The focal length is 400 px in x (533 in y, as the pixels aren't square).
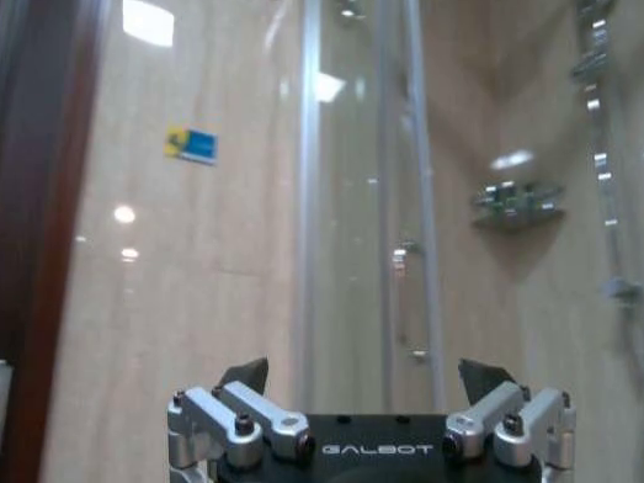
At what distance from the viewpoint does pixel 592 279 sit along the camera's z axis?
119.8cm

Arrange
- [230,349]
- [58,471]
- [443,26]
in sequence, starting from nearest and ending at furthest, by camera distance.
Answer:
[58,471] < [230,349] < [443,26]

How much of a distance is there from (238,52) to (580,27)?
113.1 centimetres

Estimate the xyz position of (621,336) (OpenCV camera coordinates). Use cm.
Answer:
(86.6, 20.7, 110.4)

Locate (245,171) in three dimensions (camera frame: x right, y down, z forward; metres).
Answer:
(-0.214, -0.150, 1.152)

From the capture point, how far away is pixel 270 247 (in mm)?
1136

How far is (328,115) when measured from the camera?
1.23 meters

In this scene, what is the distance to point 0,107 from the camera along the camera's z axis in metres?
1.03

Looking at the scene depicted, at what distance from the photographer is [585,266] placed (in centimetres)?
122.2

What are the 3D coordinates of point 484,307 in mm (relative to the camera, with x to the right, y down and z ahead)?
(568, 171, 1364)

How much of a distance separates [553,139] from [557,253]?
11.96 inches

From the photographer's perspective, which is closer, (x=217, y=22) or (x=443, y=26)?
(x=217, y=22)

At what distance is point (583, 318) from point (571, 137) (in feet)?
1.50

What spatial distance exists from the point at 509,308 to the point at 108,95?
1.35 meters

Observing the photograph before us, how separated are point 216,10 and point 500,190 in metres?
1.03

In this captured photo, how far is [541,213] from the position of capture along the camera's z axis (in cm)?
134.6

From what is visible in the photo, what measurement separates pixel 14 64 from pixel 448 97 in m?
1.33

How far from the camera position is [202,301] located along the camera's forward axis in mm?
1041

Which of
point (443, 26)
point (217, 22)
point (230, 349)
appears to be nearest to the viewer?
point (230, 349)

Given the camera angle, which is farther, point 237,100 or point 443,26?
point 443,26

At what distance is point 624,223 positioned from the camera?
44.30 inches

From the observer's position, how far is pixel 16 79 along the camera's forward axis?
105.4 cm

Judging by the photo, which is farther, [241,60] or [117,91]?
[241,60]
